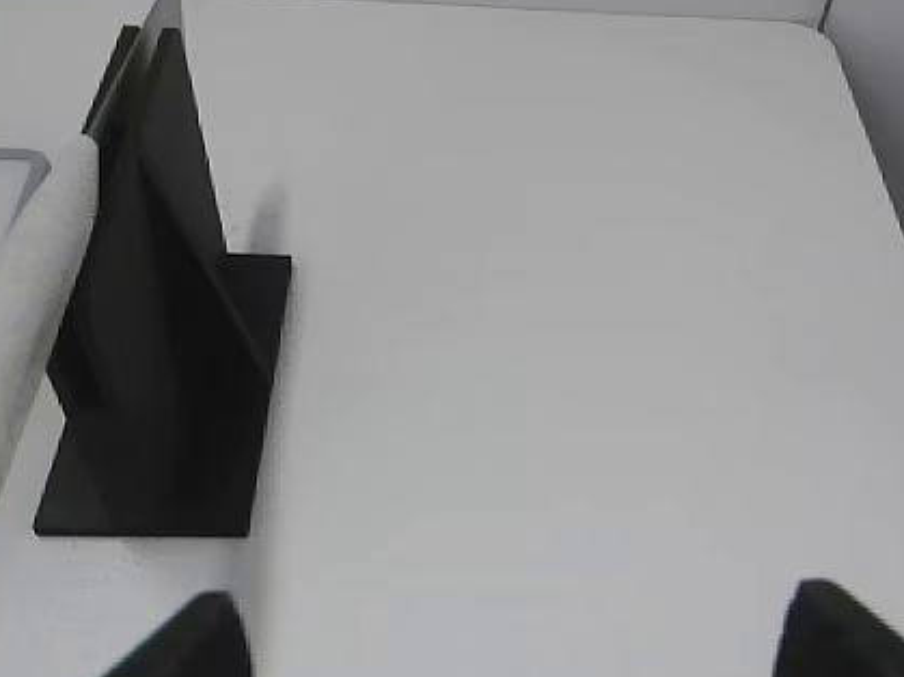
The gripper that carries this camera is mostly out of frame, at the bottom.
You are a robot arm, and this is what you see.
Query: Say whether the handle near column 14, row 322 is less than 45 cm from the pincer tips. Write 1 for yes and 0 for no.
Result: 1
